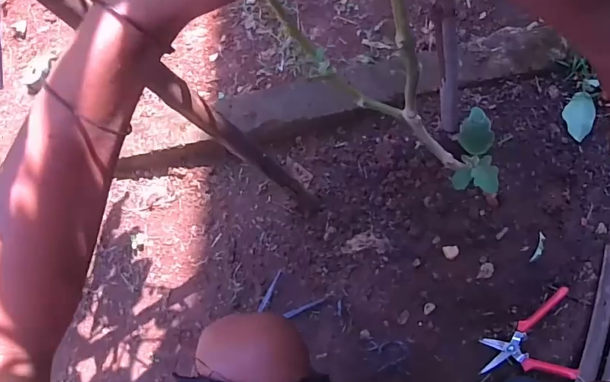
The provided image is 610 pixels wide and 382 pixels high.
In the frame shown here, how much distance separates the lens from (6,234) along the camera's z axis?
0.20 meters

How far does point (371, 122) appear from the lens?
0.75m

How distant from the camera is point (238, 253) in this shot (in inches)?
31.83

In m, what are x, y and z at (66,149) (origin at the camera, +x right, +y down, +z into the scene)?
(-0.116, -0.019, 0.199)

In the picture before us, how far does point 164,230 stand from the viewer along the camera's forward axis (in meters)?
0.86

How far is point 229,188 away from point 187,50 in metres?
0.44

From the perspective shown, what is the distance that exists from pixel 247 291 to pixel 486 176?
461 millimetres

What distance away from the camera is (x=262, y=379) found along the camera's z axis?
15.09 inches

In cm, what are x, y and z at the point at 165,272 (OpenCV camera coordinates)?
(-26.5, 16.2, 83.7)

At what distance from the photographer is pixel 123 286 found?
0.85 meters

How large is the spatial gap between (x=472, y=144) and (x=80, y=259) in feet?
1.46

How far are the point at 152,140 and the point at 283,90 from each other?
10.63 inches

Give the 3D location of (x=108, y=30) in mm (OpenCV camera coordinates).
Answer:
(-86, -70, 176)

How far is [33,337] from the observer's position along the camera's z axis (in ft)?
0.78

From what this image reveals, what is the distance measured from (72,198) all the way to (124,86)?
6.9 centimetres

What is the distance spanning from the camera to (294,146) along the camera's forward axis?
2.650ft

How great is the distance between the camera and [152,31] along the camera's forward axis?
187mm
